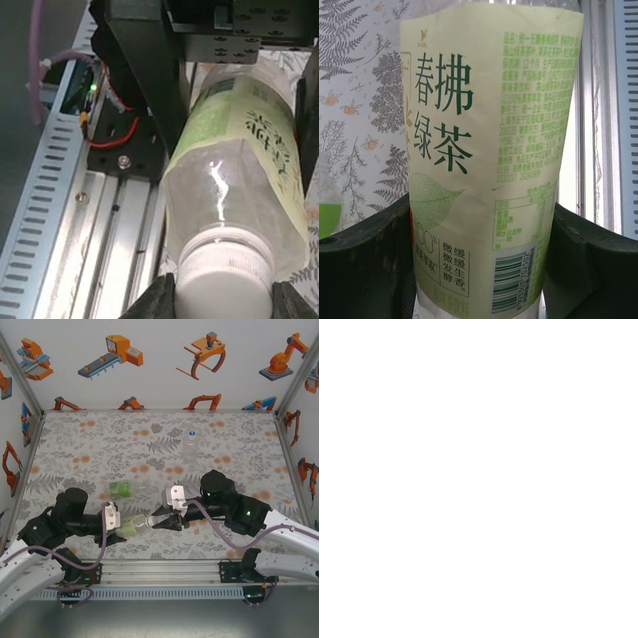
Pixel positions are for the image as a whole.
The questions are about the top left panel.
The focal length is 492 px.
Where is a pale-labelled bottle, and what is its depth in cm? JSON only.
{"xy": [242, 162], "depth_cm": 17.3}
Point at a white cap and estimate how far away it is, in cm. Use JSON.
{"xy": [223, 284], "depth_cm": 13.5}
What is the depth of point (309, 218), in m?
0.467
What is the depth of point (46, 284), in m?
0.411
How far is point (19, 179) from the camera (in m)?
0.449
